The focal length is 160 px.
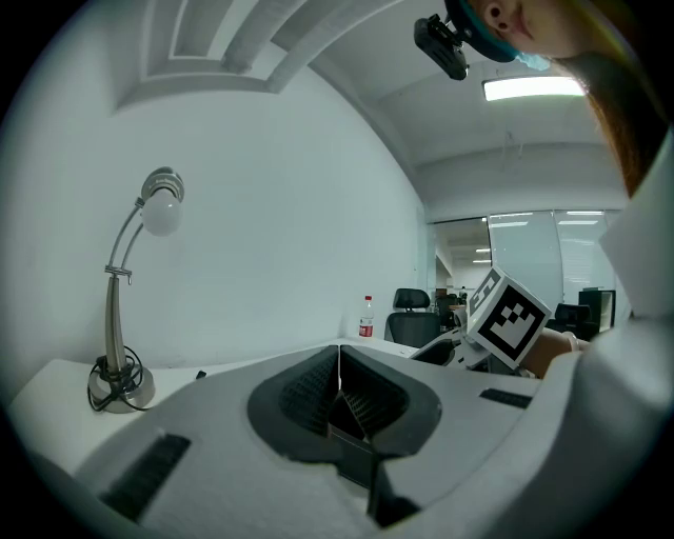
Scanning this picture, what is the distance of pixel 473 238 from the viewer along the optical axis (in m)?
3.46

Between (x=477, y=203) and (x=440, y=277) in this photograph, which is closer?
(x=477, y=203)

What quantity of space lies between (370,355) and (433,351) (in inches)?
7.05

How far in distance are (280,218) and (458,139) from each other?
312.3 cm

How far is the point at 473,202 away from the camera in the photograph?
1.99 metres

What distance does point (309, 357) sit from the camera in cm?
8.7

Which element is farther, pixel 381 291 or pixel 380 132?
pixel 380 132

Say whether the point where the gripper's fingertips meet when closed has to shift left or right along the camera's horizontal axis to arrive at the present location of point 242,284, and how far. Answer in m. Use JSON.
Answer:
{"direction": "left", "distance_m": 0.305}

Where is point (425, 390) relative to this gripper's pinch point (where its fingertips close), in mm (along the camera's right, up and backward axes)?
(27, 4, 60)

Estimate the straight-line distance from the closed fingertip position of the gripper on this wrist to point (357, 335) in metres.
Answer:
0.80

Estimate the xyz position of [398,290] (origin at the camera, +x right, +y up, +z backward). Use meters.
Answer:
(0.513, -0.181, -1.300)

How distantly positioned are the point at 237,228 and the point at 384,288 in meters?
0.99

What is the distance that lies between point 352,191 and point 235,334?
88.0 centimetres

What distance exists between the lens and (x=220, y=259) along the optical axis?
40.3 cm

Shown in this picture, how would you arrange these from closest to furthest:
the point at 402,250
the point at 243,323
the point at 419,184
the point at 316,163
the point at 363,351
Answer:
the point at 363,351
the point at 243,323
the point at 316,163
the point at 402,250
the point at 419,184

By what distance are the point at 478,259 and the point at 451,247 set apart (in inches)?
36.69

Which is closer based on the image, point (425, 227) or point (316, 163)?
point (316, 163)

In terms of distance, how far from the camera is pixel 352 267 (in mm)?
846

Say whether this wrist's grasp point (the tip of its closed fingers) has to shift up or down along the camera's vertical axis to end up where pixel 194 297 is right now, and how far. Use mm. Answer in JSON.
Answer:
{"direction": "down", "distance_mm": 25}

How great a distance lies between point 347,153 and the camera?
83.5cm

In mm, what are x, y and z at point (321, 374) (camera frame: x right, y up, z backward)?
(-10, -61, -82)

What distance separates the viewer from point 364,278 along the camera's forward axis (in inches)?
36.79

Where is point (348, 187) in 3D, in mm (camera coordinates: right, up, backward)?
(54, 455, -834)

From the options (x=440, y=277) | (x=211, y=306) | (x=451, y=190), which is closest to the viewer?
(x=211, y=306)

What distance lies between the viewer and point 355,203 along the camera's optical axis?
88.0 cm

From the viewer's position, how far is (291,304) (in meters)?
0.58

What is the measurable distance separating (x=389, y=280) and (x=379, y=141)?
124.5 cm
